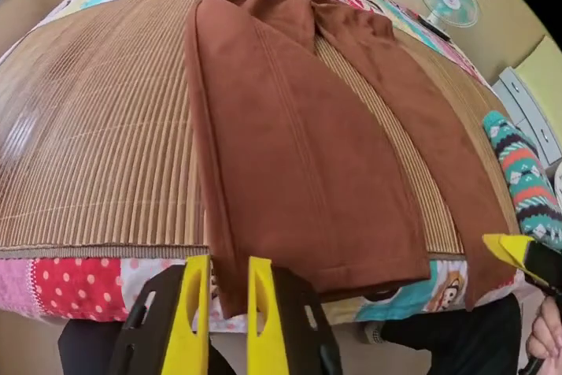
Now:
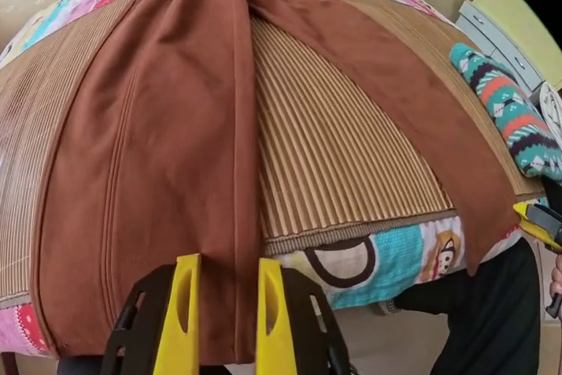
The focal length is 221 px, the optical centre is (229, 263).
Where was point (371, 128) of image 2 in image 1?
[408, 170]
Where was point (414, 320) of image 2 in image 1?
[395, 353]
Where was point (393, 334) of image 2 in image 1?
[374, 363]
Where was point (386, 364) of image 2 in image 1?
out of view
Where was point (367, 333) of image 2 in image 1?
[350, 358]
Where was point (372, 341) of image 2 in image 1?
[354, 366]
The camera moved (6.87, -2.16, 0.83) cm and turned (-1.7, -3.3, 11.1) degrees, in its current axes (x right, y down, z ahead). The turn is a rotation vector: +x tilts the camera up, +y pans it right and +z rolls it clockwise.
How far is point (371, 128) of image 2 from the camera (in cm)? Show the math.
In image 1: (408, 170)
Lens distortion: too large to triangulate
Depth ≈ 23.8 cm
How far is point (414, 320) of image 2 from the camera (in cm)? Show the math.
In image 1: (395, 353)
Lens distortion: too large to triangulate
Depth ≈ 88.2 cm
